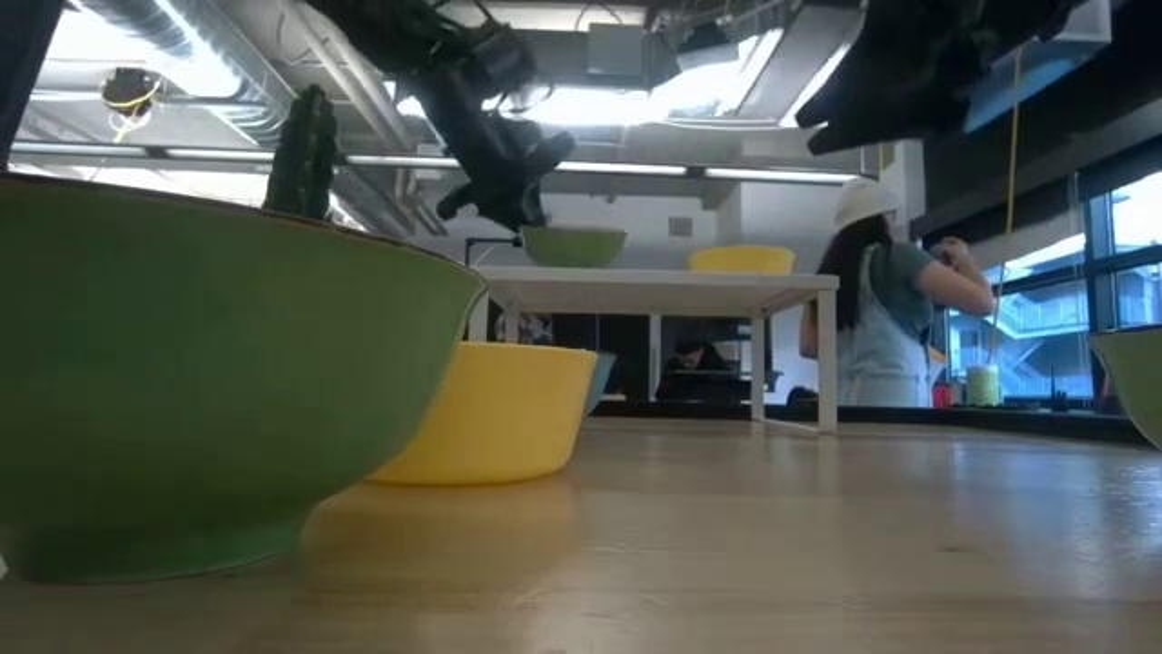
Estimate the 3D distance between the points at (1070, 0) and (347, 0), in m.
0.537
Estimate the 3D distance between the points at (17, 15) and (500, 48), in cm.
37.7
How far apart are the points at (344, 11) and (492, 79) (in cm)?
14.8
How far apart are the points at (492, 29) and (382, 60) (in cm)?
12.8
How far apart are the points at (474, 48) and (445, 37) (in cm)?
4.5
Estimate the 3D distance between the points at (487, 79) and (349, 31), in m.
0.136
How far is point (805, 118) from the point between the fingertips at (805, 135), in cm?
2.8
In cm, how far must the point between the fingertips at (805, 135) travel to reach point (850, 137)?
3.5
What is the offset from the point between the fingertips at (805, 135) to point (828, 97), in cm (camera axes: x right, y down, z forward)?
0.0, -1.1, -3.7
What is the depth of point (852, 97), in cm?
34.6
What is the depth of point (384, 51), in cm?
56.8
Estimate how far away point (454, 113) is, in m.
0.590
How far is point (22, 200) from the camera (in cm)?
43.0
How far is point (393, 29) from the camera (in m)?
0.549
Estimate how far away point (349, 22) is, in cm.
55.0
